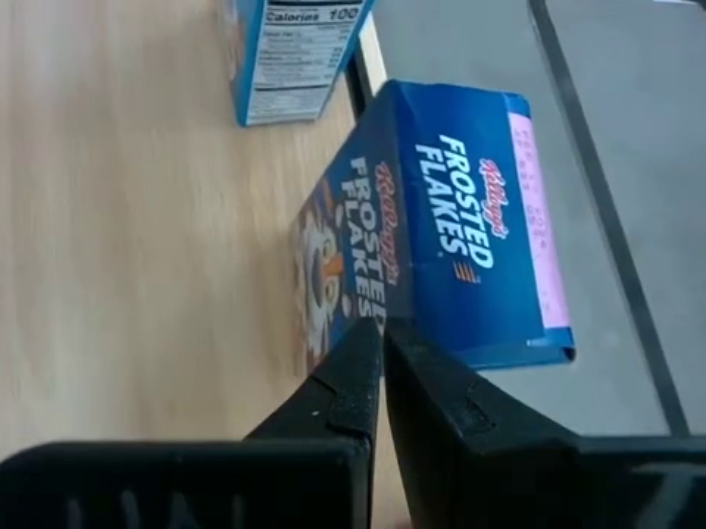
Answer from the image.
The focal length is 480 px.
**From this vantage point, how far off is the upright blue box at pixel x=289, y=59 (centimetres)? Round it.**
19 centimetres.

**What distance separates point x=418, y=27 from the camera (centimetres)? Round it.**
146 centimetres.

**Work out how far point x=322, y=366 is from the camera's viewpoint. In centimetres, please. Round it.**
8 centimetres.

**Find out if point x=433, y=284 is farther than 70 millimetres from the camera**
Yep.

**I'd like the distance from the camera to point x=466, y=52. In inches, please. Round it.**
59 inches.

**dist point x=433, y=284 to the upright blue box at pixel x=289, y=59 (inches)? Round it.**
5 inches.

